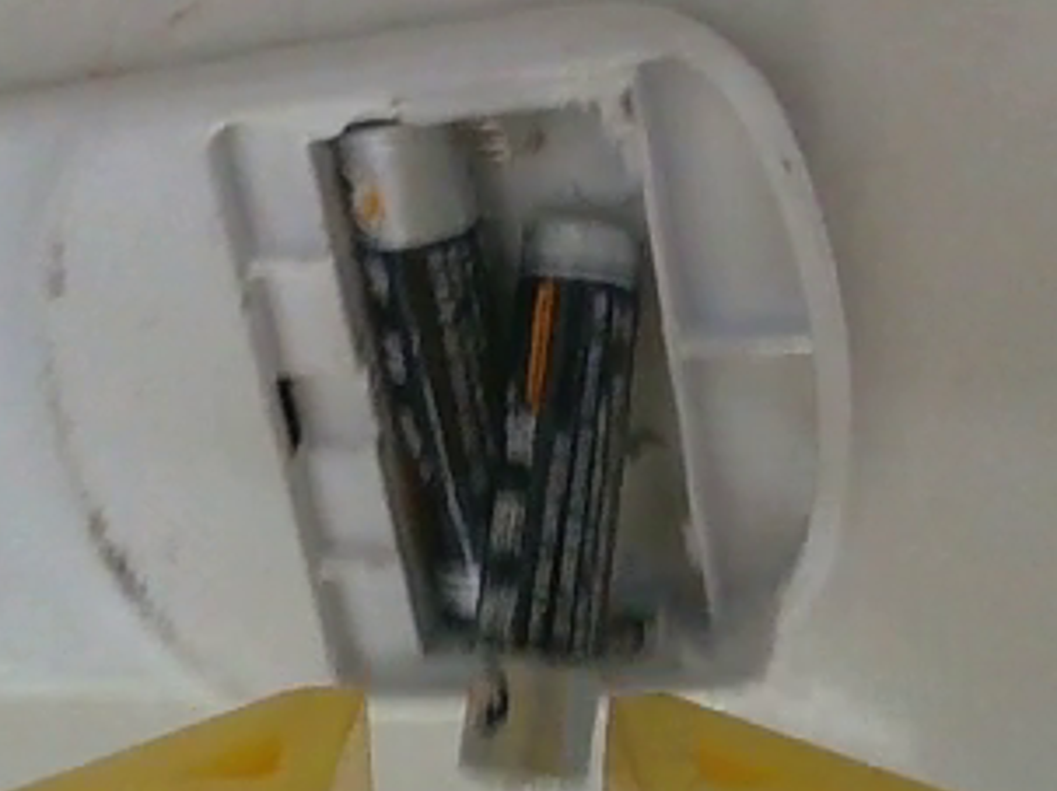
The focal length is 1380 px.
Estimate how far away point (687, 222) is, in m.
0.11
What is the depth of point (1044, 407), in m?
0.11
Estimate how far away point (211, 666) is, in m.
0.12
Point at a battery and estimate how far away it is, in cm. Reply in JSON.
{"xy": [411, 194], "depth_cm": 10.3}
